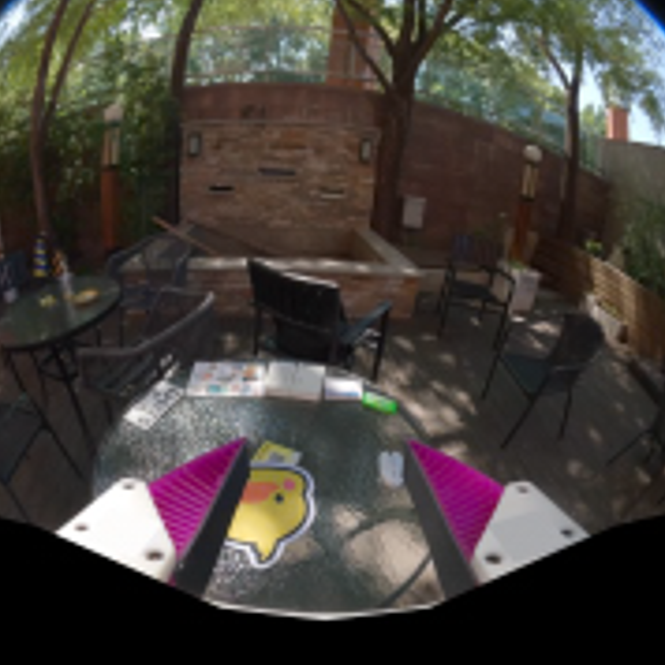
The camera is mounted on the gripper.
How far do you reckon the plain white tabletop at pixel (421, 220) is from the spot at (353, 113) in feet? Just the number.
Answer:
not visible
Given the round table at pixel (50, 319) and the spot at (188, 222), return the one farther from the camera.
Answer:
spot at (188, 222)
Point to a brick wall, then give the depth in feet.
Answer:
(282, 162), 12.5 ft
